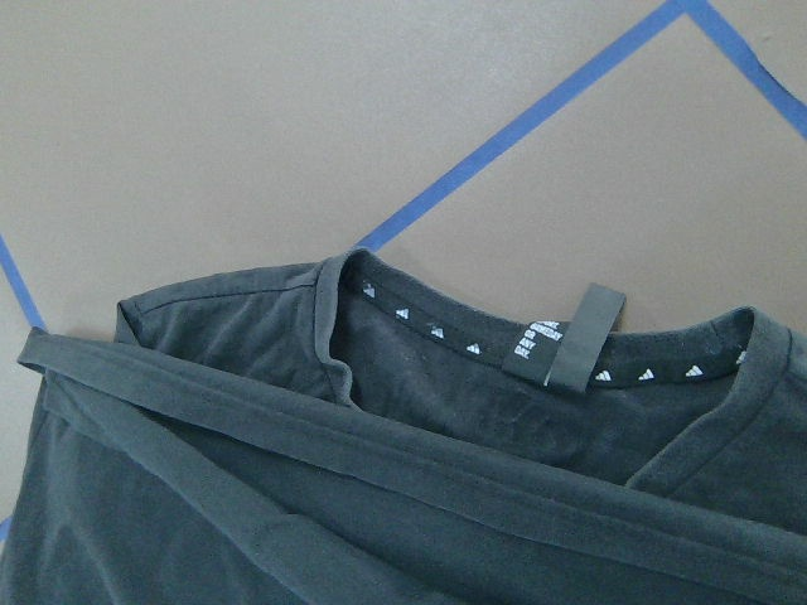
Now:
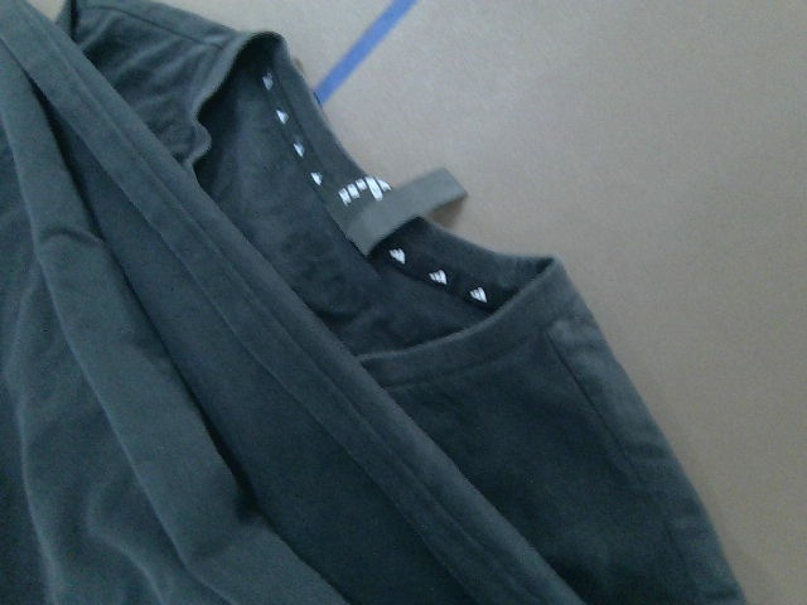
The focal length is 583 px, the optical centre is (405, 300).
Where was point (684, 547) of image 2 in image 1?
out of view
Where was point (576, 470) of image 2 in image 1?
out of view
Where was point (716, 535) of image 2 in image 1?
out of view
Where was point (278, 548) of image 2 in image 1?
out of view
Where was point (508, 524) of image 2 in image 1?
out of view
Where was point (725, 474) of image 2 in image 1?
out of view
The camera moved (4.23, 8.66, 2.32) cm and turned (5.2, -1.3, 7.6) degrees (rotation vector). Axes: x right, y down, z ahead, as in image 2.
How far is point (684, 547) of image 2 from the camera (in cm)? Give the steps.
Match in image 1: out of view, so can't triangulate
Depth by eye ≈ 19.6 cm
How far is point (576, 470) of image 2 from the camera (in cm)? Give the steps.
Match in image 1: out of view, so can't triangulate
Depth by eye ≈ 21.1 cm
